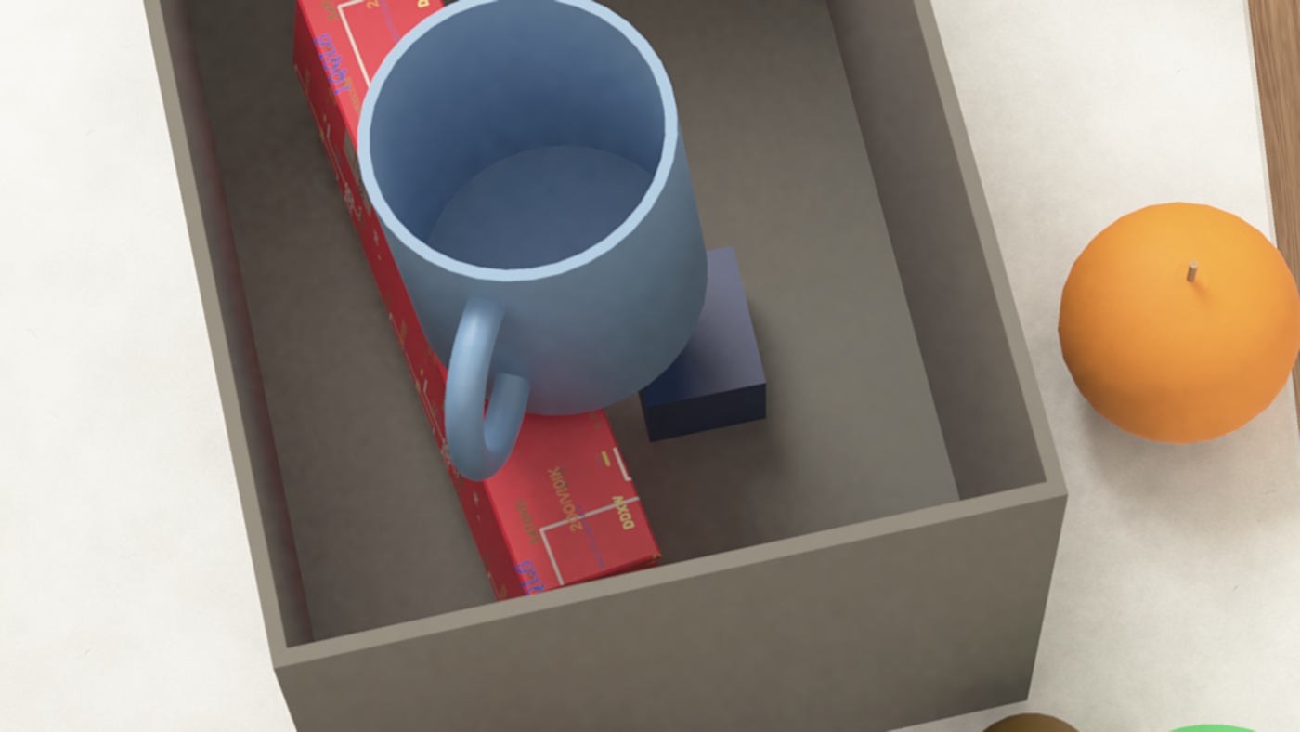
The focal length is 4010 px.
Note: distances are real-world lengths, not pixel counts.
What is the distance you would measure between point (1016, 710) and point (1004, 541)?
0.477 ft

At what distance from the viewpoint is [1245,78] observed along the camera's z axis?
47.95 inches

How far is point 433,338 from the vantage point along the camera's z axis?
3.588 feet

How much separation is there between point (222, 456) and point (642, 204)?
215 millimetres

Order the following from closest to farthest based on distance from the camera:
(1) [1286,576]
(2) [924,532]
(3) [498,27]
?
(2) [924,532]
(3) [498,27]
(1) [1286,576]

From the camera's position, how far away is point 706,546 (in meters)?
1.16

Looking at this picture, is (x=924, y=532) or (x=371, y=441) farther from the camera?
(x=371, y=441)

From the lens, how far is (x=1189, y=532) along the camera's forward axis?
1.16 metres

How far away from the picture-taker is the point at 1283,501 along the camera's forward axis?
3.827 ft

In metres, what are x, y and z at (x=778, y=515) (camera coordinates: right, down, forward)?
(0.037, 0.043, 1.166)

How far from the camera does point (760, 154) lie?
1210mm

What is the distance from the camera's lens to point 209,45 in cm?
122.9

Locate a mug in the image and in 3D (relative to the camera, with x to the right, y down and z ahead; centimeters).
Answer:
(527, 187), at (-3.4, -5.0, 112.6)

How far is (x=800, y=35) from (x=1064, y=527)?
176mm

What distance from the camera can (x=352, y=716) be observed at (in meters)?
1.02

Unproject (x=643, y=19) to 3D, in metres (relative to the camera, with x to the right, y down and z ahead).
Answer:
(-0.002, -0.106, 1.228)

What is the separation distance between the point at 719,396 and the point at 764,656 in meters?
0.12

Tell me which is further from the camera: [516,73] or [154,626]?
[154,626]
